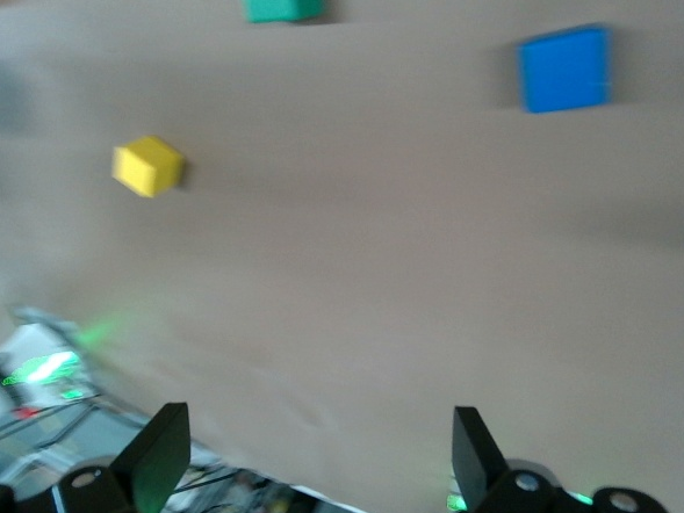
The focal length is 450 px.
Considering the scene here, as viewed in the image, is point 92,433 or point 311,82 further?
point 92,433

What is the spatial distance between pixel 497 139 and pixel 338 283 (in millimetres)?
260

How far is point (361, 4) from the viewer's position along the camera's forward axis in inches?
14.87

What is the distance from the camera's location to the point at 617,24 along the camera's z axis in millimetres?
309

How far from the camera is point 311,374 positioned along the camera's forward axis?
678 millimetres

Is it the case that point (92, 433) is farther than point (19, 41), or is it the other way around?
point (92, 433)

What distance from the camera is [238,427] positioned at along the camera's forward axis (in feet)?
2.853

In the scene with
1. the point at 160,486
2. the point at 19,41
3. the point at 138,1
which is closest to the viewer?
the point at 160,486

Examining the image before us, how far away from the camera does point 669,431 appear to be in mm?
459

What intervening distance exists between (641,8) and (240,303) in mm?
562

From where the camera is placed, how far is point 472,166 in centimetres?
40.8

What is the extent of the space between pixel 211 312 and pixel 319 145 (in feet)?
1.190

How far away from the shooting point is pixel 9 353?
0.957 m

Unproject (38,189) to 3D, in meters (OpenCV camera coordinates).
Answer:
(-0.497, -0.110, 0.746)

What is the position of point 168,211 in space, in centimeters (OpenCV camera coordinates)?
(-24.0, -6.2, 62.9)

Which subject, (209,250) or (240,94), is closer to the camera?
(240,94)

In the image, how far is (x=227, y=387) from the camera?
0.809 m

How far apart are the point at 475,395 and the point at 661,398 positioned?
0.195 metres

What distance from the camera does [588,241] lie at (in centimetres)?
39.6

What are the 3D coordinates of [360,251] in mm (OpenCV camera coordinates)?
(22, -6, 517)

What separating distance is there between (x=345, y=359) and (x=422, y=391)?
0.113 metres

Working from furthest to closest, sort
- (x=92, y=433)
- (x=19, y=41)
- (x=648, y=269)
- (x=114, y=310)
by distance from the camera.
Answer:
(x=92, y=433) → (x=114, y=310) → (x=19, y=41) → (x=648, y=269)

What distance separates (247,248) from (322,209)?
0.464ft
